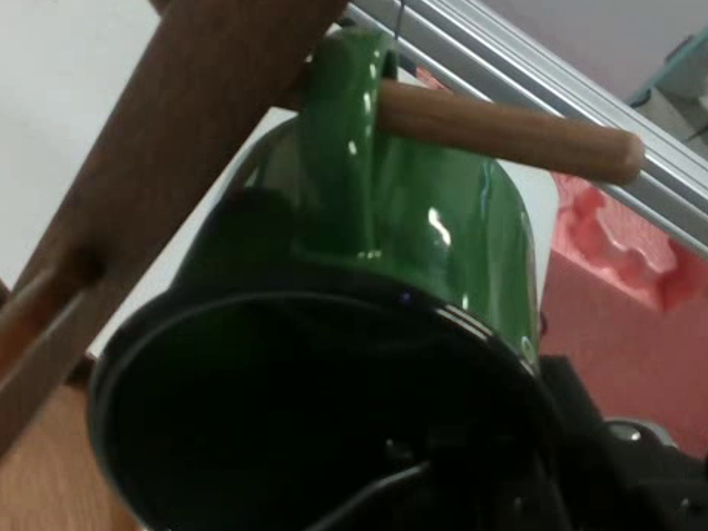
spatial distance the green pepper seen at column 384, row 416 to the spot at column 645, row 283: No green pepper in this image
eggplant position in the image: Not in view
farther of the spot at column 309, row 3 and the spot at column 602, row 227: The spot at column 602, row 227
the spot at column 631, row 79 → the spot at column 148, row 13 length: 26.8 inches
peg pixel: column 505, row 130
